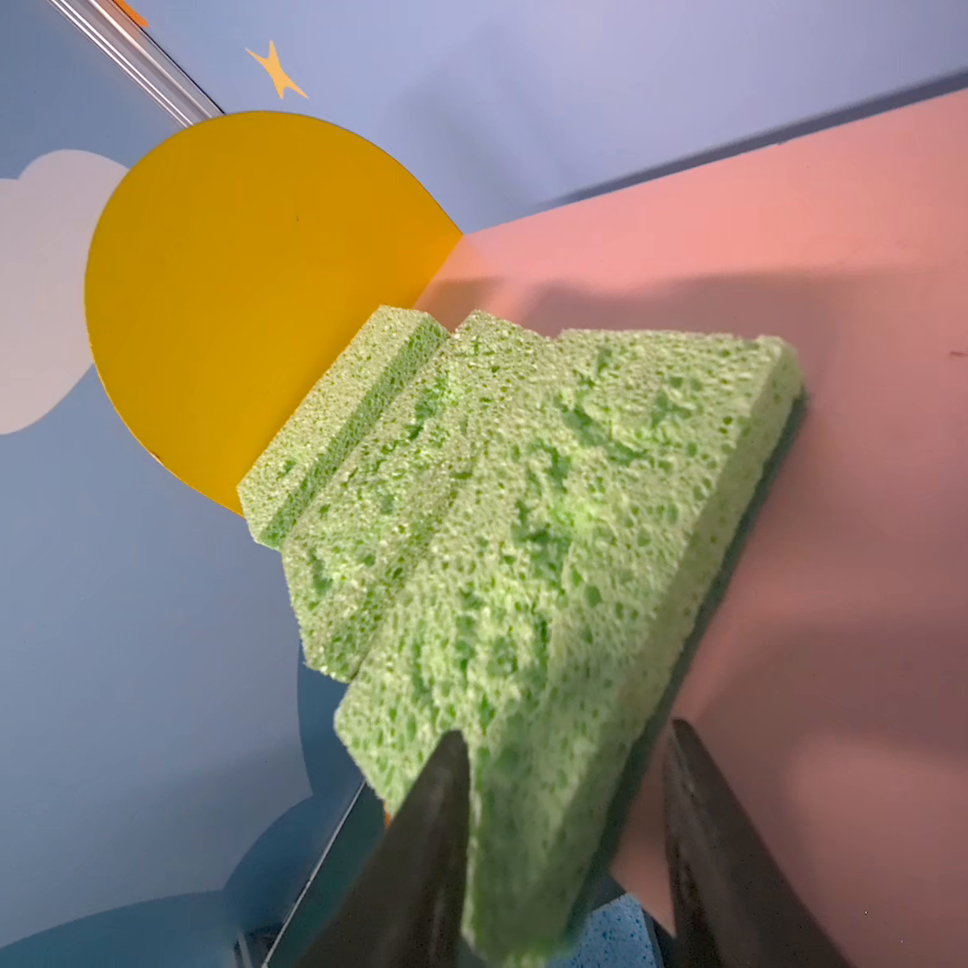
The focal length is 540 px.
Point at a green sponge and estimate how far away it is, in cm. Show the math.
Position in the image: (398, 337)
Edge pixels: (249, 526), (420, 312)
Apparent size = sqrt((420 - 249)**2 + (526 - 312)**2) = 274 px
Physical size ~ 11.5 cm
Distance = focal length * physical size / apparent size = 540 * 11.5 / 274 = 22.7 cm
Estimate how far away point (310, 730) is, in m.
0.74
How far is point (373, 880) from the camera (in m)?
0.07
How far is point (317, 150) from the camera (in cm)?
28.3
